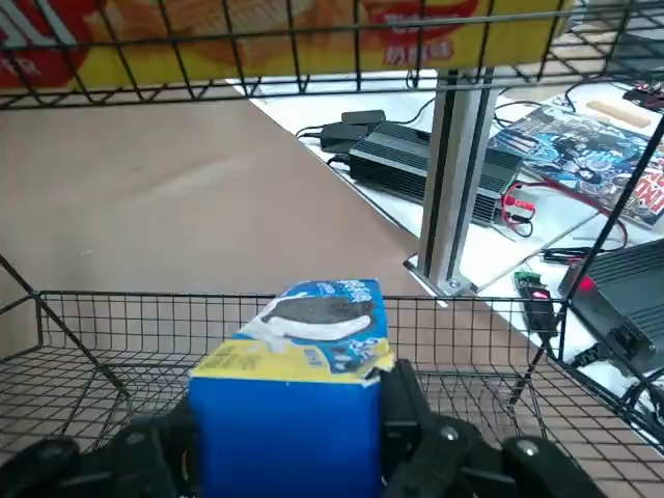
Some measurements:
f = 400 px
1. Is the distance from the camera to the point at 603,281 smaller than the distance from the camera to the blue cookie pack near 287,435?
nope
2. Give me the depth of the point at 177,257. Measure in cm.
roughly 56.7 cm
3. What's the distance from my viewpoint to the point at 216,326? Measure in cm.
roughly 47.8 cm
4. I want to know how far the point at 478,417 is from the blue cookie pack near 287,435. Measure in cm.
roughly 32.5 cm
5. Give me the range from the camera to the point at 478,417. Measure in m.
roughly 0.378 m
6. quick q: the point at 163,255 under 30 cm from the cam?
nope
